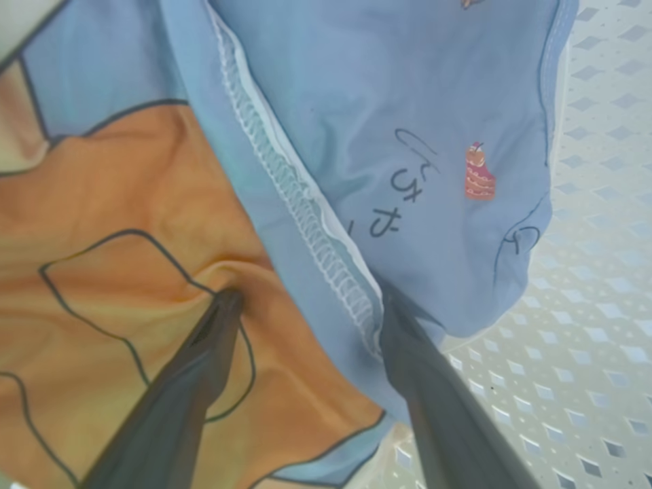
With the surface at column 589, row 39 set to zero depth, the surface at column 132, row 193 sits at -38 mm.
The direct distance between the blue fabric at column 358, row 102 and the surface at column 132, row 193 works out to 58 mm.
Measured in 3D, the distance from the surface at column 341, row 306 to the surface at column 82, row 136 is 69 mm.
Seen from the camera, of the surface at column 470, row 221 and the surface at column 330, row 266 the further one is the surface at column 470, row 221.
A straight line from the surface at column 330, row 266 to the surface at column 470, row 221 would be 64 mm long.
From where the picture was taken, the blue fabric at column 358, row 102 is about 79 mm away.
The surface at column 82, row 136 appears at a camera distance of 69 mm.
